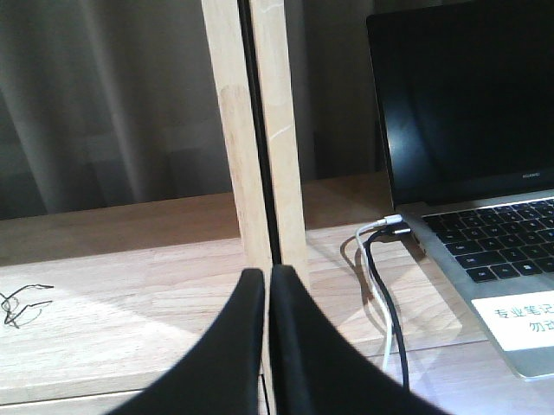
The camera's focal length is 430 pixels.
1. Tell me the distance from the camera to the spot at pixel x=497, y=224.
0.420 m
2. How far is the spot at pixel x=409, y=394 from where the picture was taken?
0.064 m
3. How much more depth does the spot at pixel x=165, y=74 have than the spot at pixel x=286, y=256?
0.320 m
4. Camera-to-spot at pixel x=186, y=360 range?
0.073 m
